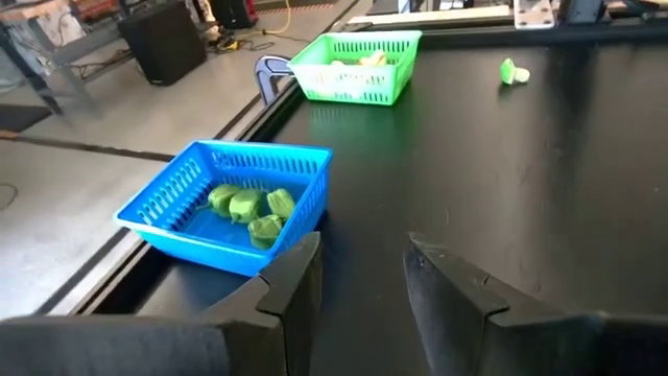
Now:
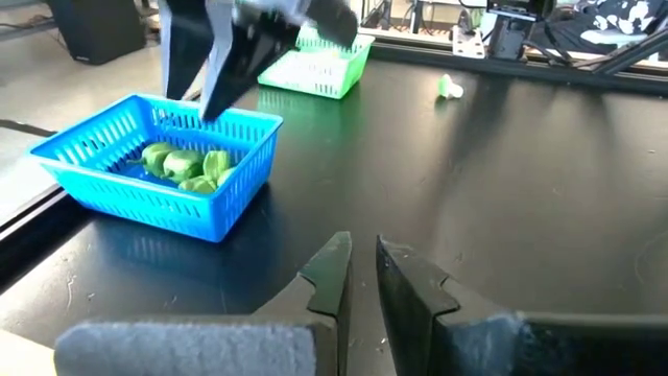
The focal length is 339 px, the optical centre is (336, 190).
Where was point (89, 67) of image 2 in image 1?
[163, 88]
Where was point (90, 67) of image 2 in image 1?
[164, 88]
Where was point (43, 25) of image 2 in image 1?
[123, 58]
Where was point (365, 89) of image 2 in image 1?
[418, 88]
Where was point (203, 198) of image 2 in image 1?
[263, 255]
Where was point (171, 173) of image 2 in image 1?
[238, 216]
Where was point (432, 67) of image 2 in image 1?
[492, 48]
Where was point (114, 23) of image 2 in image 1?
[178, 44]
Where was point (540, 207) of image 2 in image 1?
[639, 213]
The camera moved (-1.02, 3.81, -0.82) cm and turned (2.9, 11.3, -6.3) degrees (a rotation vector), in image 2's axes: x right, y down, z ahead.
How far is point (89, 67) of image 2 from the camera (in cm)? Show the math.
Same point in image 1: (163, 88)
Lens distortion: small
Corrected for the turn = (163, 88) rotated by (-2.9, -11.3, 6.3) degrees = (86, 70)
Parallax in x = 86 - 89 = -3 px, too small to triangulate
Depth ≈ 286.3 cm
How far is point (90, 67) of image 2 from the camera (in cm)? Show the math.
Same point in image 1: (164, 88)
Lens distortion: small
Corrected for the turn = (164, 88) rotated by (-2.9, -11.3, 6.3) degrees = (87, 71)
Parallax in y = 71 - 67 = 4 px, too small to triangulate
Depth ≈ 286.4 cm
